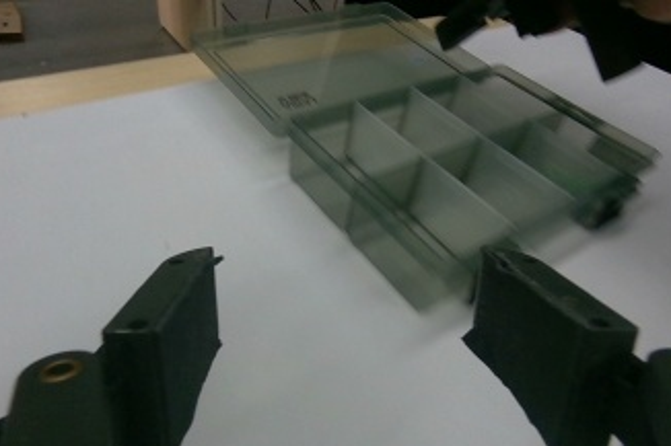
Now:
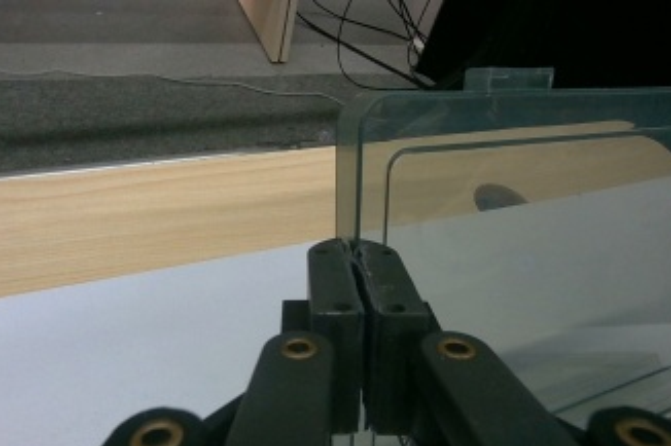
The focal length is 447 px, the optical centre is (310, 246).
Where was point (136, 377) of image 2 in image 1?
[160, 128]
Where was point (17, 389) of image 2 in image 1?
[90, 136]
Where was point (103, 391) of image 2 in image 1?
[142, 133]
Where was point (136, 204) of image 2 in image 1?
[133, 78]
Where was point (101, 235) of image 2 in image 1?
[115, 93]
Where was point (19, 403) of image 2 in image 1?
[94, 141]
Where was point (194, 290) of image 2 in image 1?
[185, 95]
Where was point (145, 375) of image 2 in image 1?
[165, 126]
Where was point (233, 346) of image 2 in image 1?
[217, 113]
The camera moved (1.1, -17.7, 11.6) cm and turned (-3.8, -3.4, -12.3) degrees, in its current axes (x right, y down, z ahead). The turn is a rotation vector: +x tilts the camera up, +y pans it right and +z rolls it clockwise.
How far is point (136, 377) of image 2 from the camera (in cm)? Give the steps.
Same point in image 1: (160, 128)
Lens distortion: small
Corrected for the turn = (160, 128) rotated by (3.8, 3.4, 12.3) degrees = (218, 71)
Disparity in y = 71 − 377 = -306 px
Pixels from centre = 71 − 246 = -175 px
Depth = (focal length × move down − pixels from centre × move ahead) ÷ disparity = (447 × (-17.7) − (-175) × 11.6) ÷ (-306) = (-7911.9 − (-2030)) ÷ (-306) = -5881.9 ÷ (-306) = 19.2 cm
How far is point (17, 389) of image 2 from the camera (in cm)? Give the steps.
Same point in image 1: (90, 136)
Lens distortion: small
Corrected for the turn = (90, 136) rotated by (3.8, 3.4, 12.3) degrees = (149, 66)
Disparity in y = 66 − 389 = -323 px
Pixels from centre = 66 − 246 = -180 px
Depth = (focal length × move down − pixels from centre × move ahead) ÷ disparity = (447 × (-17.7) − (-180) × 11.6) ÷ (-323) = (-7911.9 − (-2088)) ÷ (-323) = -5823.9 ÷ (-323) = 18.0 cm
